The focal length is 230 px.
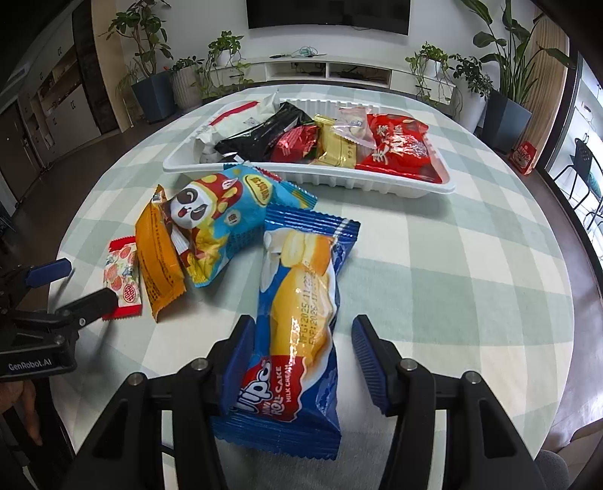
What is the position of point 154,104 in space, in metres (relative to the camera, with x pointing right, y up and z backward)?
(-1.448, 1.525, -1.506)

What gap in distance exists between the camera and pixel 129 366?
0.107 m

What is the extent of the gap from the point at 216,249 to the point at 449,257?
16.5 cm

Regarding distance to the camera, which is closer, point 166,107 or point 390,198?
point 390,198

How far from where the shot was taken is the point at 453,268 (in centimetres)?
14.8

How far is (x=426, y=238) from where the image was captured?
16.4 cm

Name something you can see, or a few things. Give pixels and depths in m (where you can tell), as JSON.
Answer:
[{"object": "blue roll cake packet", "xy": [297, 324], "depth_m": 0.094}, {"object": "round checked-cloth table", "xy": [433, 263], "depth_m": 0.151}, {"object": "wall-mounted black television", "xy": [328, 15]}, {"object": "long white low media cabinet", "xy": [328, 71], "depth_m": 1.383}]

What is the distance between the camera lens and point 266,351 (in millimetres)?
95

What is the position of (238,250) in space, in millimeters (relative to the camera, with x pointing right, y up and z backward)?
(-44, 7, -155)

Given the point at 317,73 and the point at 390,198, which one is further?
the point at 317,73

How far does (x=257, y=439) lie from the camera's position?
2.94 inches

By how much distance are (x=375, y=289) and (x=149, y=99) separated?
255.5cm

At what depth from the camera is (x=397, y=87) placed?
128.9 centimetres

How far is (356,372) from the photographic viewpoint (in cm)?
11.2

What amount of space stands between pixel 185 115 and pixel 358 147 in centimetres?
37.1

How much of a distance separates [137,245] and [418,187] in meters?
0.212

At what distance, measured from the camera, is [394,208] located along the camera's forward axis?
0.181m

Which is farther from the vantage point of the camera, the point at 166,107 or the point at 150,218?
the point at 166,107
